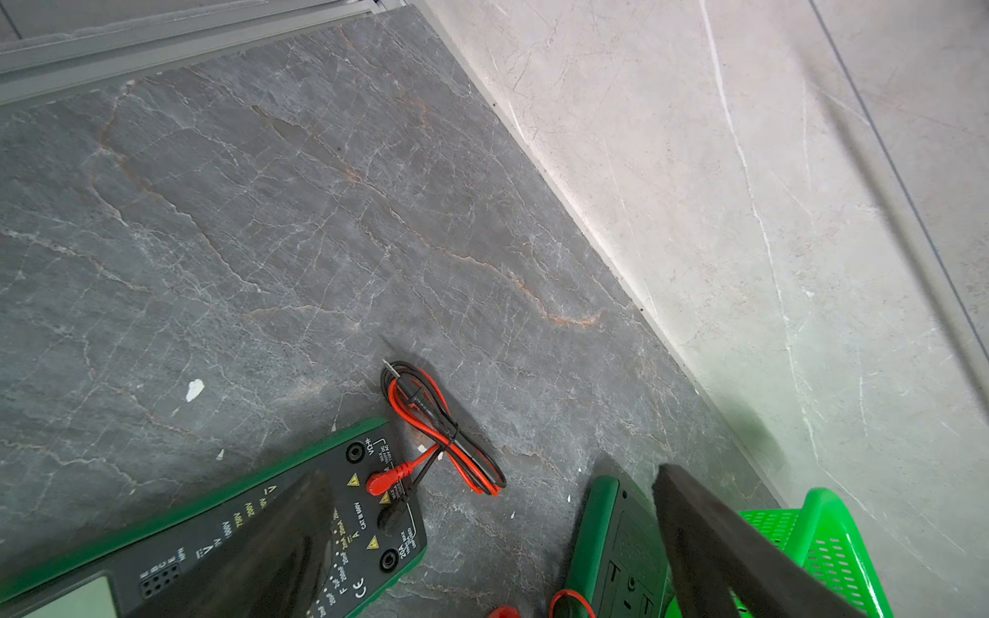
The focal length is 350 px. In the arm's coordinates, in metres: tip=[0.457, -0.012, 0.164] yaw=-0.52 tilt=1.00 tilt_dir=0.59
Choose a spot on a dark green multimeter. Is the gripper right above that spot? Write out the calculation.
Dark green multimeter: pixel (98, 582)
Spot straight below the gripper: (367, 468)
Error right in the image ≈ -0.094 m
Error up in the image ≈ -0.033 m
Image right, in the arm's axes = (cos(yaw), sin(yaw)) = (cos(-0.52), sin(-0.52)) = (0.868, -0.497)
Image up, in the arm's axes = (-sin(yaw), cos(yaw)) = (0.497, 0.868)
Move = error right × image right + error up × image up = -0.094 × (0.868, -0.497) + (-0.033) × (0.497, 0.868) = (-0.098, 0.018) m
Target = tip + move = (0.457, -0.012) + (-0.098, 0.018) = (0.359, 0.006) m
Length of the move = √((-0.098)² + 0.018²) = 0.100 m
Lined up (within 0.02 m)? 0.100 ≥ 0.02, so no
